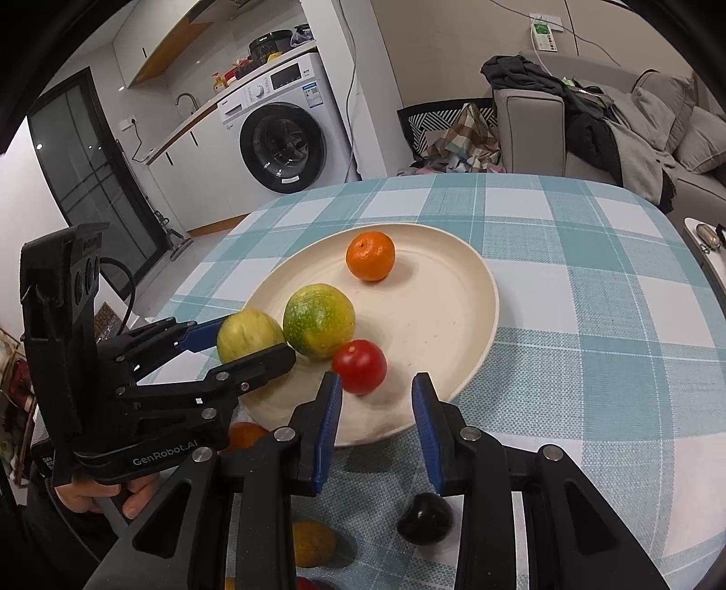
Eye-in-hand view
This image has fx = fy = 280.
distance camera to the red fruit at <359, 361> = 0.145 meters
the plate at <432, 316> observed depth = 0.191 meters
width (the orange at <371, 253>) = 0.039 meters
